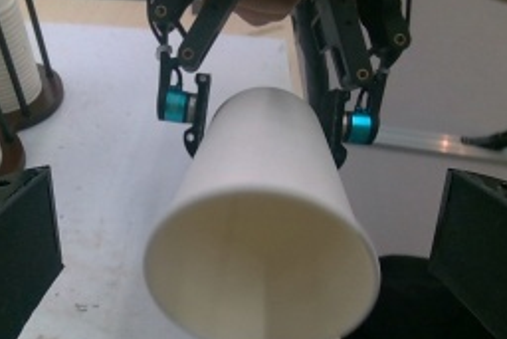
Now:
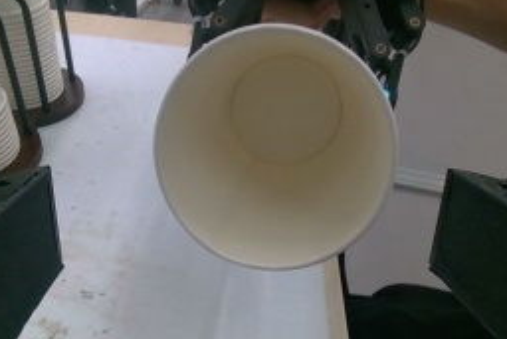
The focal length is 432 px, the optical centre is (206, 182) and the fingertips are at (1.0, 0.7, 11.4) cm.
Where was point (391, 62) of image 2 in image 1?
[374, 84]
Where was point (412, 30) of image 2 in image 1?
[396, 47]
